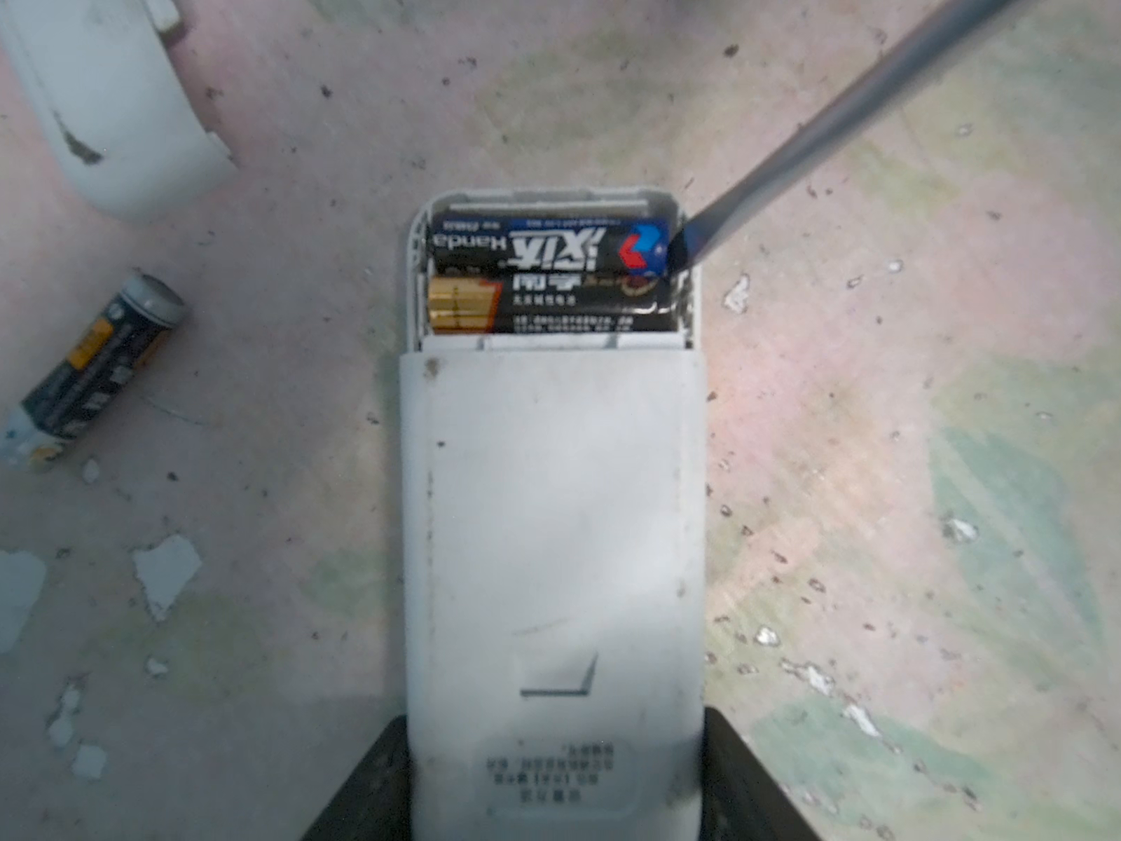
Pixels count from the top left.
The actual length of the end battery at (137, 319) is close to 4.3 centimeters.
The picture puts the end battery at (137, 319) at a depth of 8.8 centimeters.
